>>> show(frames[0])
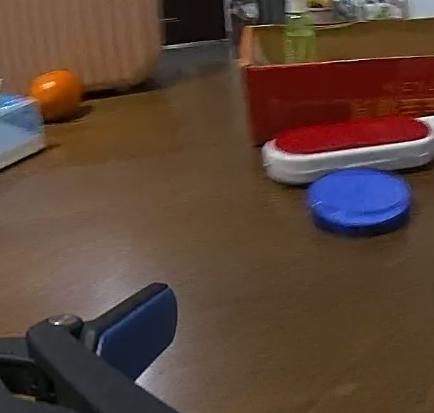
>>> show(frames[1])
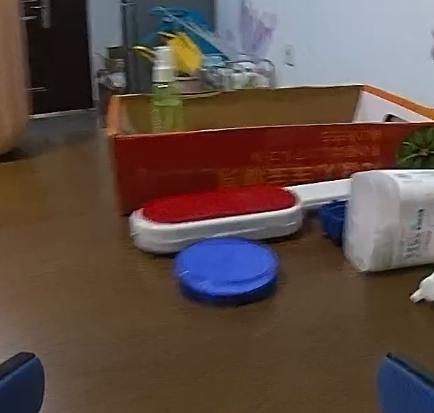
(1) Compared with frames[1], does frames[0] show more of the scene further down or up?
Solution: down
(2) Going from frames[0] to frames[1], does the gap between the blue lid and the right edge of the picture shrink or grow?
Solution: grow
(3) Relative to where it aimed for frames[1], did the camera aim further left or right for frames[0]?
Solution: left
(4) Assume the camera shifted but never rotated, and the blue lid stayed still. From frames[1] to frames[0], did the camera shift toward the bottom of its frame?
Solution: yes
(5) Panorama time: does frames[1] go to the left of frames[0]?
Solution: no
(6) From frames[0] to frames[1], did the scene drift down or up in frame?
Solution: down
